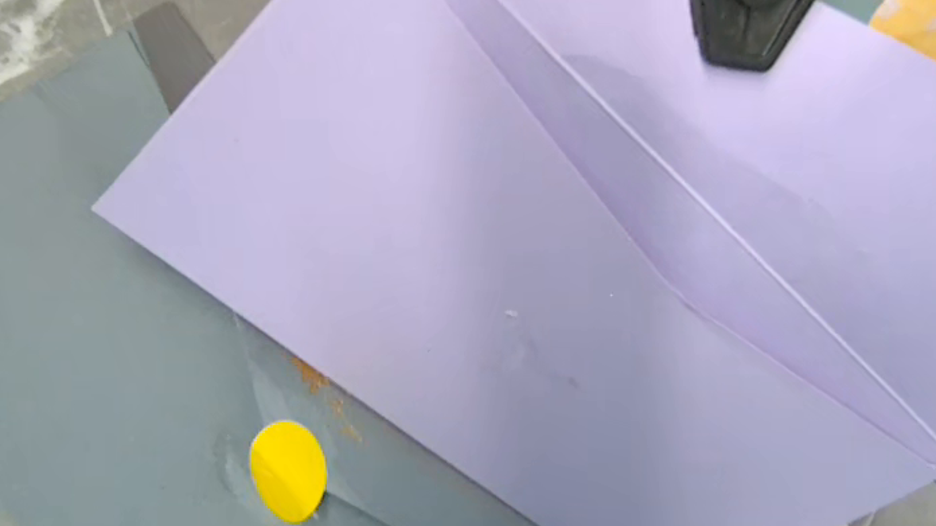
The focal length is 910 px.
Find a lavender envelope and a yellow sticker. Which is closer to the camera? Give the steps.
Lavender envelope: at (553, 268), depth ≈ 22.3 cm
Yellow sticker: at (287, 470), depth ≈ 25.2 cm
Compare the depths: 22.3 < 25.2
Closer to the camera: lavender envelope
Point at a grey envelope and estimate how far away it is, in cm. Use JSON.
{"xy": [65, 339], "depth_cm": 23.2}
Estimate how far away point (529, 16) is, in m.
0.189
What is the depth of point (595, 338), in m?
0.234
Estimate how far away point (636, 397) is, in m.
0.243
